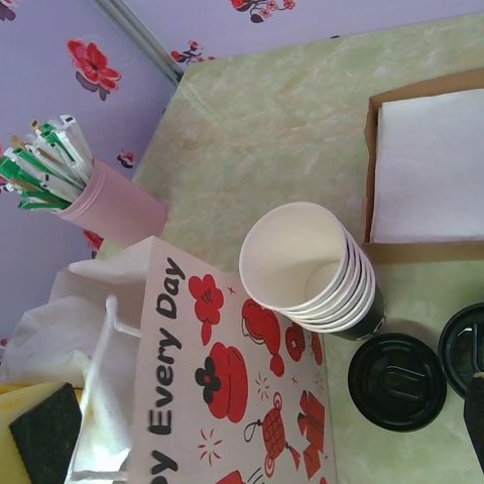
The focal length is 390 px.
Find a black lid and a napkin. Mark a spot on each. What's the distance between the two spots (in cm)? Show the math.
Black lid: at (396, 382), depth: about 38.1 cm
Napkin: at (479, 163), depth: about 42.0 cm
Offset in the image plane: about 24.4 cm
Depth offset = 42.0 - 38.1 = 3.9 cm
Total distance = sqrt(offset in the image plane^2 + depth offset^2) = sqrt(24.4^2 + 3.9^2) = 24.7 cm
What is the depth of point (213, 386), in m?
0.262
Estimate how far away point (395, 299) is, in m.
0.438
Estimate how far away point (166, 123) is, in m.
0.812
